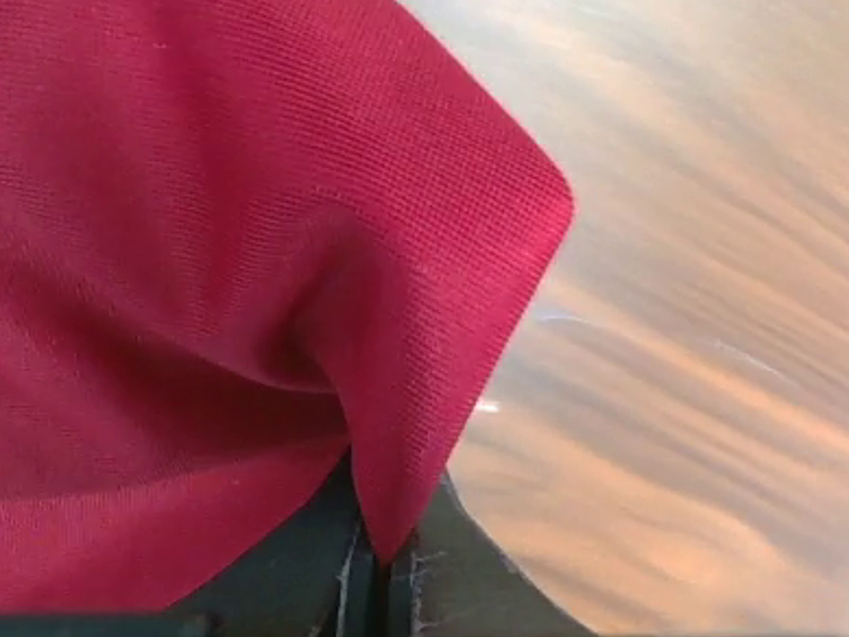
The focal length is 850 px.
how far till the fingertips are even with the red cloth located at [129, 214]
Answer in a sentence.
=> The along-axis distance from the fingertips to the red cloth works out to 1.9 cm.
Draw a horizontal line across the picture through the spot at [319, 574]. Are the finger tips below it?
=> No.
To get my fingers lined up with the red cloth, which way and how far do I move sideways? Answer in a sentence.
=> To line the gripper up with the red cloth, it needs to move 4.1 cm to the left.
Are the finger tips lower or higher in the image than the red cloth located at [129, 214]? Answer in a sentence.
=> In the image, the finger tips appear lower than the red cloth located at [129, 214].
